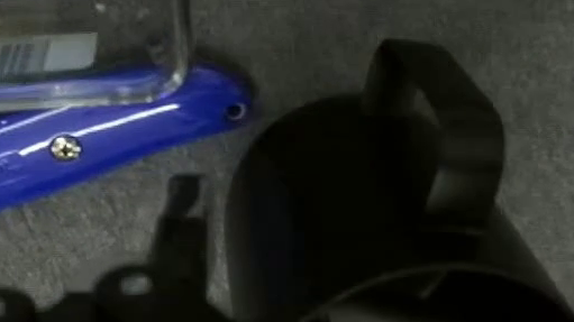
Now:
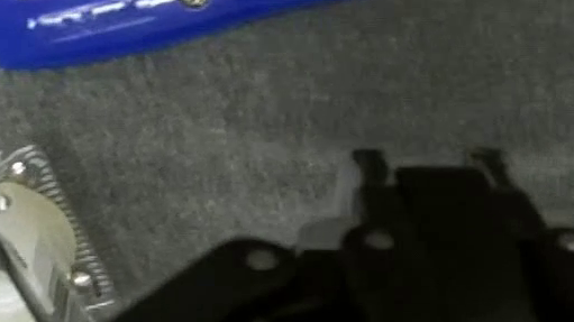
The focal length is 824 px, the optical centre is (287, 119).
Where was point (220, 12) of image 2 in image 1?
[96, 160]
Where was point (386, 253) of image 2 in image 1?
on the gripper
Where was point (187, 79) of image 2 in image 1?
[70, 222]
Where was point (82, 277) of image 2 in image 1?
out of view
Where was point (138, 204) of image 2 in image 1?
out of view
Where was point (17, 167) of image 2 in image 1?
out of view
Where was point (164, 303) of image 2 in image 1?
on the gripper
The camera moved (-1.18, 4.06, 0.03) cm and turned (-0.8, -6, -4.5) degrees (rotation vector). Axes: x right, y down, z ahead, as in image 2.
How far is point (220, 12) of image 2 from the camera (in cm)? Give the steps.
Match in image 1: (96, 160)
Lens distortion: small
With the camera's turn undone = (96, 160) rotated by (0.8, 6, 4.5) degrees = (183, 136)
Parallax in y = 136 - 12 = 124 px
Pixels from centre = 136 - 119 = 17 px
Depth = (focal length * move down - pixels from centre * move ahead) / parallax = (824 * 4.06 - 17 * 0.03) / 124 = (3345.44 - 0.51) / 124 = 3344.93 / 124 = 27.0 cm
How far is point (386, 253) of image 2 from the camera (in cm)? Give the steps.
Match in image 1: it moves with the camera, so can't triangulate
Depth by eye: about 12.2 cm
